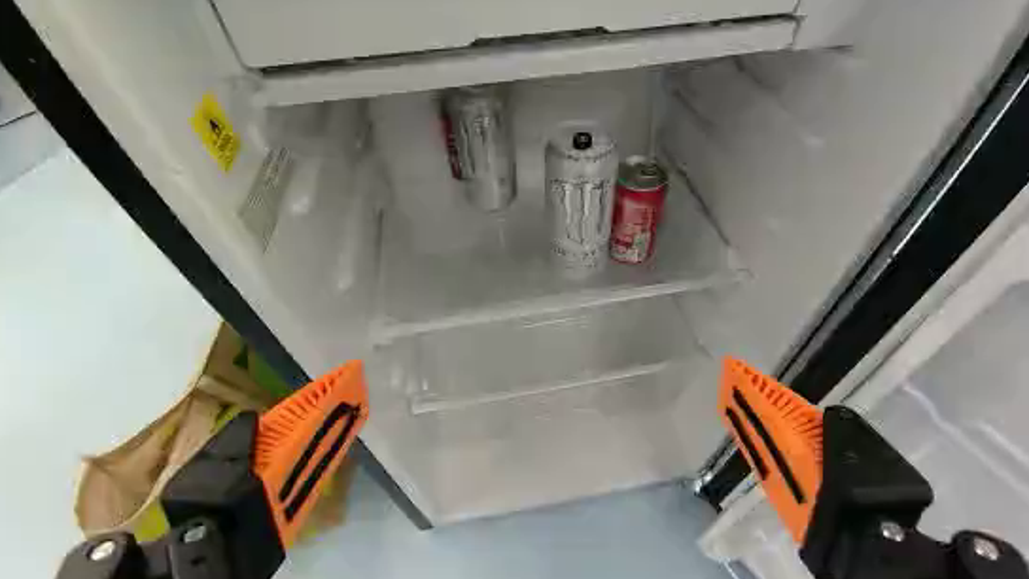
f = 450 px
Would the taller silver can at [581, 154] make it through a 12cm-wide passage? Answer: yes
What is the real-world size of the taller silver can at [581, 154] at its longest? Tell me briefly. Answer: Roughly 14.0cm at its longest.
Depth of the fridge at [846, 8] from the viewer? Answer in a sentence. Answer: It's 28.6cm away.
